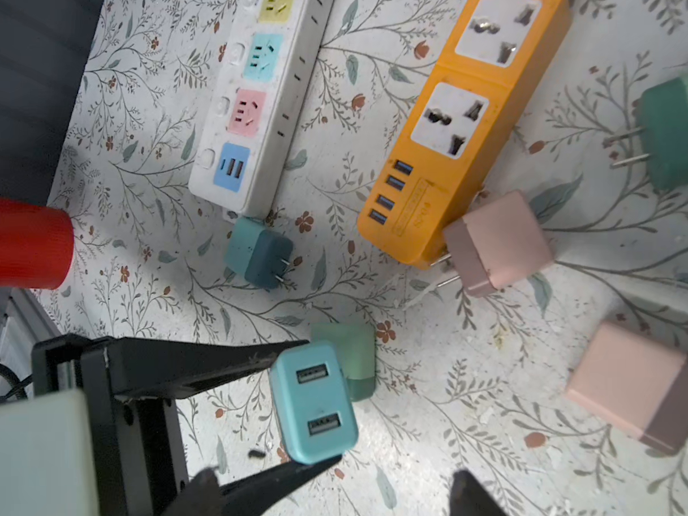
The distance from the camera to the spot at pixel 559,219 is 21.5 centimeters.
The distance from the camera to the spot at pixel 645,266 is 19.3 centimeters.
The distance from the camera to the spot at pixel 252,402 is 31.1 centimeters.
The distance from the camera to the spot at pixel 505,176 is 23.2 centimeters.
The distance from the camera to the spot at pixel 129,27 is 48.2 centimeters.
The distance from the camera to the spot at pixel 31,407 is 7.4 centimeters.
